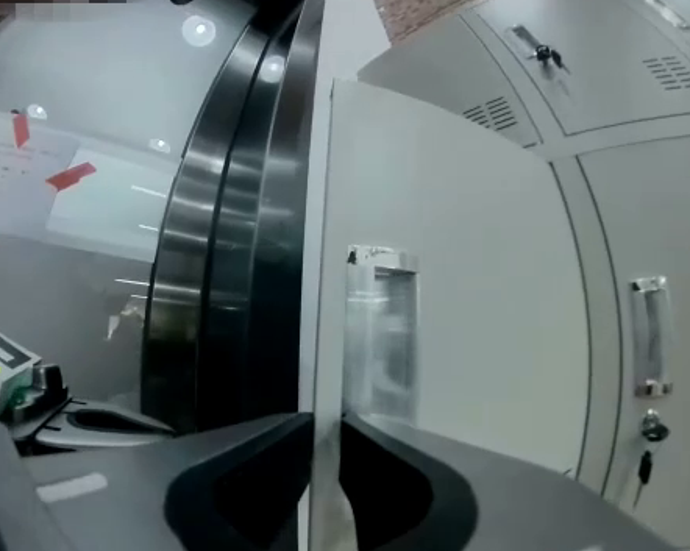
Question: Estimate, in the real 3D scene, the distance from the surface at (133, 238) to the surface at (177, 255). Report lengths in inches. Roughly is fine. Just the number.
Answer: 3

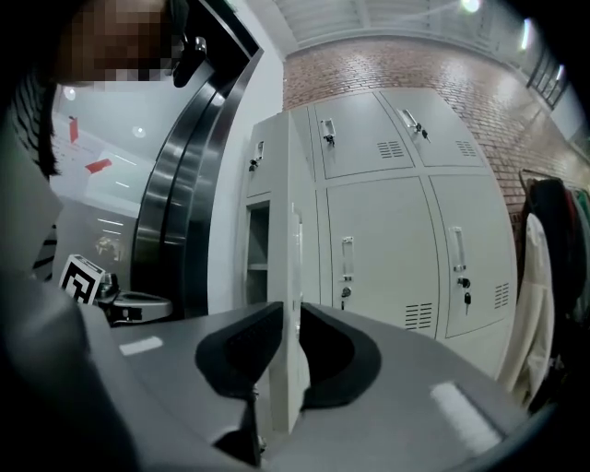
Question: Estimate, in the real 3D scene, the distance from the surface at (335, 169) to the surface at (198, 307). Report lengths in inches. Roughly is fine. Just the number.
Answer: 22

